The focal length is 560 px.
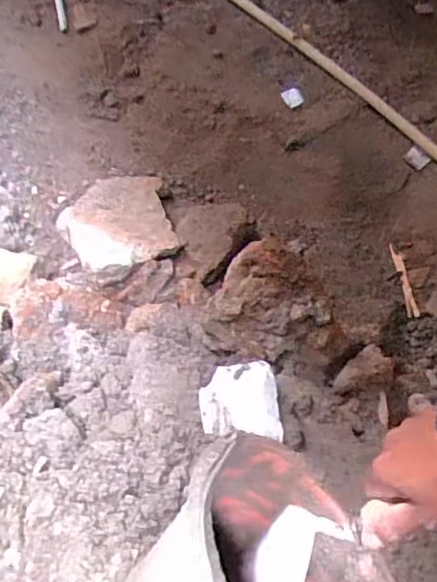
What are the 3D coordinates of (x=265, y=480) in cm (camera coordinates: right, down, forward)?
(4.6, 18.5, 55.3)

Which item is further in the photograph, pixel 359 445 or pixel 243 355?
pixel 243 355

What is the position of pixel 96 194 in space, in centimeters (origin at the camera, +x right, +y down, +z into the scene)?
(-23.6, -18.8, 109.0)

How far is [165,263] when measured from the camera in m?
0.962

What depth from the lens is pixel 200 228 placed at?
103.7cm

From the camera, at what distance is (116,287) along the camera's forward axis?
3.222ft

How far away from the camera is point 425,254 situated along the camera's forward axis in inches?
41.34

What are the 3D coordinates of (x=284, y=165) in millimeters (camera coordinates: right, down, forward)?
(136, -260, 1148)

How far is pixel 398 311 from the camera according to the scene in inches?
39.94

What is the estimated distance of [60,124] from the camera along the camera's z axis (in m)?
1.242

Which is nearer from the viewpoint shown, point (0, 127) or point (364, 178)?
point (364, 178)

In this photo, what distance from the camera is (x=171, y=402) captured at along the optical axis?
66.1 cm

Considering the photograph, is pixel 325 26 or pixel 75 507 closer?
pixel 75 507

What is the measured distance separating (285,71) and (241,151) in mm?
200

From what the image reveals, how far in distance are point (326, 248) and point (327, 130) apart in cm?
28.2

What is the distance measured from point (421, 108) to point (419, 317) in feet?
1.487

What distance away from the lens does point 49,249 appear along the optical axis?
110.7cm

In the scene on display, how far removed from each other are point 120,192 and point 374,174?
507 mm

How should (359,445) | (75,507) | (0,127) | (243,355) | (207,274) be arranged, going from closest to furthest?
(75,507)
(359,445)
(243,355)
(207,274)
(0,127)

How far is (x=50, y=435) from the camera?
663 millimetres

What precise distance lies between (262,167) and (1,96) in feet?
2.016

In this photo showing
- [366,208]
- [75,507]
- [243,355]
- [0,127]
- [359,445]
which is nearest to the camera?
[75,507]

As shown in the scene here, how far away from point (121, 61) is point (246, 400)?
3.114 ft
